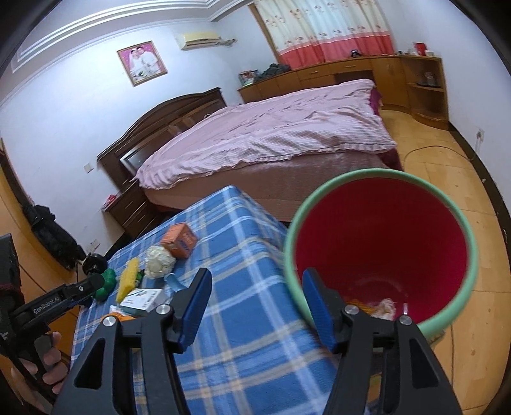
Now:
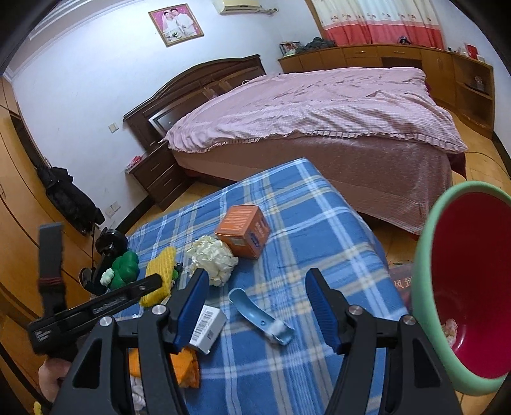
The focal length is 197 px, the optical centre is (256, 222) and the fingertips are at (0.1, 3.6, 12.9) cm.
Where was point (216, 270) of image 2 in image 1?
[160, 265]
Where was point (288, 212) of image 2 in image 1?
[211, 226]
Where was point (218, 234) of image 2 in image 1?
[161, 243]
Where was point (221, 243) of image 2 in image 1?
[163, 248]
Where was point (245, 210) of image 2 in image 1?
[178, 226]
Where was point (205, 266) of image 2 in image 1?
[152, 262]
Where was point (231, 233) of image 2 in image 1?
[168, 241]
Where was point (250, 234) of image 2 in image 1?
[179, 241]
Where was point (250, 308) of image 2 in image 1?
[179, 286]
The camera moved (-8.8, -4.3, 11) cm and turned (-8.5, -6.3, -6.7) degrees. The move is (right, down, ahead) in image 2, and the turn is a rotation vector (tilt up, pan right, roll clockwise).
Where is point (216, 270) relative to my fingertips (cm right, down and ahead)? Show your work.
In image 1: (160, 265)
Lens distortion: too large to triangulate
Depth ~ 20.6 cm
Right of the camera ~ -4.3 cm
Down from the camera ~ 5.2 cm
Offset = (right, down, depth) - fingertips = (-4.3, 5.2, 20.6) - (0.1, 3.6, 12.9) = (-4.4, 1.6, 7.7) cm
Between the fingers? no
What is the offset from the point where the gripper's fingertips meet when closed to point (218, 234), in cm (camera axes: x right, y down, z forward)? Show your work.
In image 1: (161, 243)
Lens distortion: too large to triangulate
Depth ~ 22.8 cm
Right of the camera = (x - centre x) * depth / focal length = (218 - 256) * 22.8 / 197 = -4.4 cm
Down from the camera = (y - centre y) * depth / focal length = (234 - 222) * 22.8 / 197 = 1.4 cm
Offset = (right, down, depth) - fingertips = (-4.4, 1.4, 22.8) - (0.1, 3.6, 12.9) = (-4.5, -2.2, 9.9) cm
Between the fingers? no
